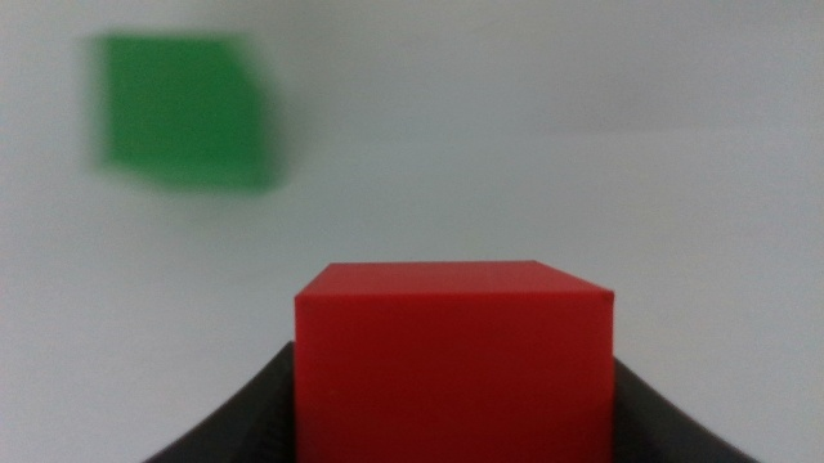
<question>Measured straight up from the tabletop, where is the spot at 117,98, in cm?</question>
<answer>Roughly 5.7 cm.</answer>
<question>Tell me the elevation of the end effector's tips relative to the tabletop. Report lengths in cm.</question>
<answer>Roughly 12.8 cm.</answer>
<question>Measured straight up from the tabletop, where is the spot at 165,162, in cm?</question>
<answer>Roughly 5.4 cm.</answer>
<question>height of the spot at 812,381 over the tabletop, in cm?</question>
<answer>Roughly 0.0 cm.</answer>
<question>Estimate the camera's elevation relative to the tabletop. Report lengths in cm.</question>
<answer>Roughly 25.0 cm.</answer>
